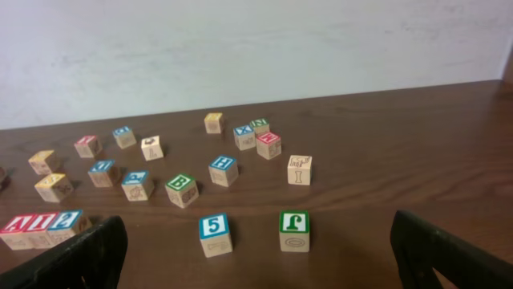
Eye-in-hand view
Prompt: teleop check: sideways distance from claw to the pale picture cube at pixel (180,185)? (Unit: centimeters)
Response: 9.7 centimeters to the left

Prompt: Along the approach direction, how far is the pale picture cube at pixel (180,185) past the fingertips? (Unit: centimeters)
Response: 21.2 centimeters

